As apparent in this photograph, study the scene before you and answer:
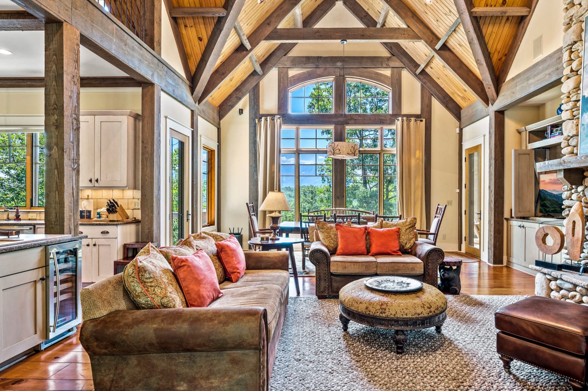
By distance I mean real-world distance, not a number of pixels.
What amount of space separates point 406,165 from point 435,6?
3.48 meters

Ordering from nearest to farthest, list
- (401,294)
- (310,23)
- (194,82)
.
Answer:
(401,294), (194,82), (310,23)

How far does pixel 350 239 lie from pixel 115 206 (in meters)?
3.31

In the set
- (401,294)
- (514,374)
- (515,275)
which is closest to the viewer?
(514,374)

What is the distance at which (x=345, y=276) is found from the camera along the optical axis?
14.2 feet

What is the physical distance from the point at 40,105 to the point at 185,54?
7.29 ft

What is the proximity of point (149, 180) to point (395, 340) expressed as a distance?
3.76 meters

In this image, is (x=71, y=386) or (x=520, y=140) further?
(x=520, y=140)

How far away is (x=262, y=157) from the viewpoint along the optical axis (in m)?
8.60

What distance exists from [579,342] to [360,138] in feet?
23.3

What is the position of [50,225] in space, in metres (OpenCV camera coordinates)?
(-1.97, 0.24, 3.27)

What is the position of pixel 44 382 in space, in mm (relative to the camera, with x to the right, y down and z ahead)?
(-1593, 1211, 2593)

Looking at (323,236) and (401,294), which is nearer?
(401,294)

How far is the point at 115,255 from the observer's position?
4.98 metres

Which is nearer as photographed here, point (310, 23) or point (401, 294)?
point (401, 294)

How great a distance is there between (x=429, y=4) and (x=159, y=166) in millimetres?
4738

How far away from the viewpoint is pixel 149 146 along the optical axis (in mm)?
5125

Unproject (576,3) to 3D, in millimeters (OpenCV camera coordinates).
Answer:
(2960, -2010, 3647)

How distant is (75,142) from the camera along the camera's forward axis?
3384 millimetres

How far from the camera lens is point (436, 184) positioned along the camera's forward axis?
8363mm

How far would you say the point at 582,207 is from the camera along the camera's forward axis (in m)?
3.48

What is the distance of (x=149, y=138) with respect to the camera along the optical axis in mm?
5125

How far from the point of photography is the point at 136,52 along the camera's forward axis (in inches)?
180
